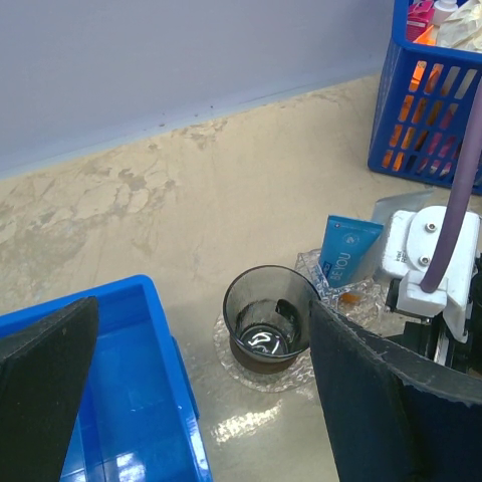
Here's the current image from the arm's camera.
**Question:** how far is the dark cup @ (x=267, y=300) in front of gripper along the direction its pointing
No need to be exact.
**Answer:** 0.13 meters

**Question:** What direction, left or right, puts the gripper in line with the dark cup @ (x=267, y=300)?
**Answer:** right

**Question:** Determine which is closer to the fingertips between the blue bin @ (x=135, y=434) and the toothpaste @ (x=349, y=236).
**Answer:** the toothpaste

